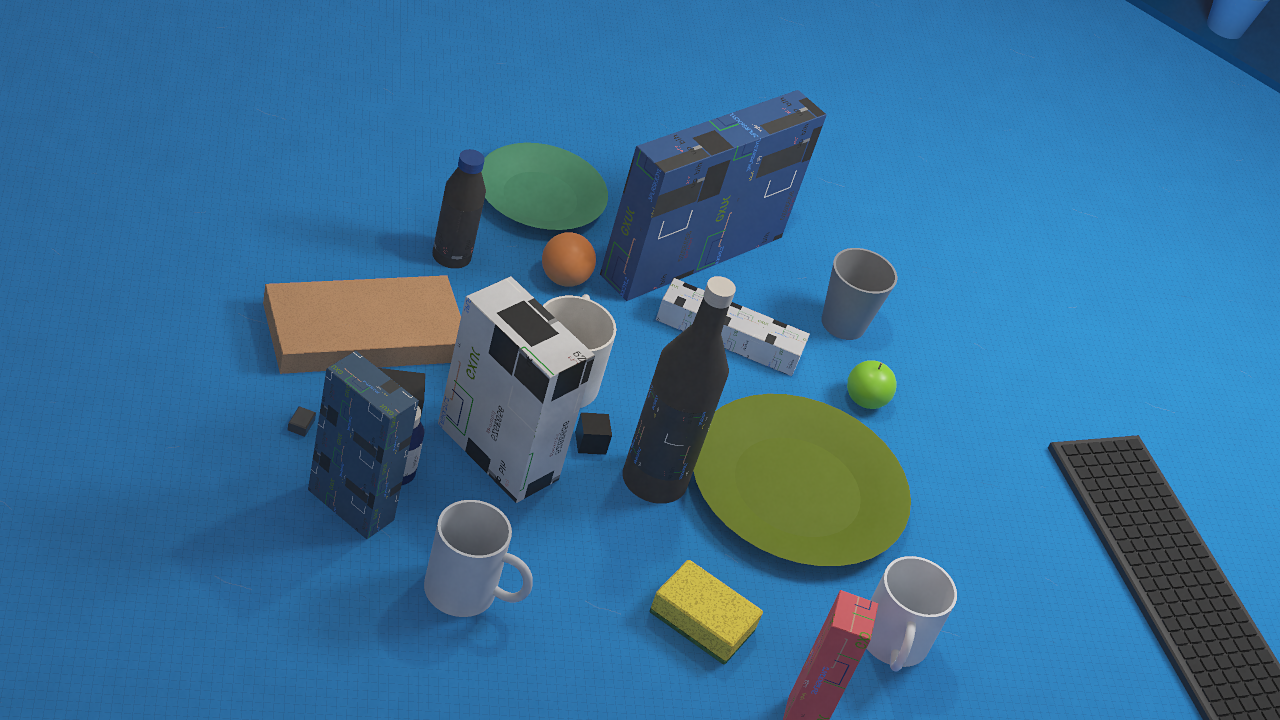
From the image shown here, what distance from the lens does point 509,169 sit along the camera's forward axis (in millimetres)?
2430

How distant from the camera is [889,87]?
2781 millimetres

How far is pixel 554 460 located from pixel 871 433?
411 mm

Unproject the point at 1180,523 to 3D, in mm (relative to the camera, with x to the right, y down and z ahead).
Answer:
(648, 196, 2229)

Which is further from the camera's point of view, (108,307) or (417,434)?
(108,307)

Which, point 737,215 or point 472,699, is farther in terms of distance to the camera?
point 737,215

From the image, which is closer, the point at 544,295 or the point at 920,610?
the point at 920,610

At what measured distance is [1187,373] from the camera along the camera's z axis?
2.46 metres

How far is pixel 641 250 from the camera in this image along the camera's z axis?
2254 mm

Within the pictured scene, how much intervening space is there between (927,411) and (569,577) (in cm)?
55.7

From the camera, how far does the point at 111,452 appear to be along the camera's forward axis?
77.26 inches

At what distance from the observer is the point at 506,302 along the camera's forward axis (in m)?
1.97

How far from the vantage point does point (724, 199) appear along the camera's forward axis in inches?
90.60

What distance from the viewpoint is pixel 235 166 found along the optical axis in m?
2.33

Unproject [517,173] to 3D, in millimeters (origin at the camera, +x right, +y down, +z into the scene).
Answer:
(-161, -244, 2434)

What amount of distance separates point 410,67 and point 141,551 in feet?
3.01

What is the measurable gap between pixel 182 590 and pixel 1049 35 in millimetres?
1760
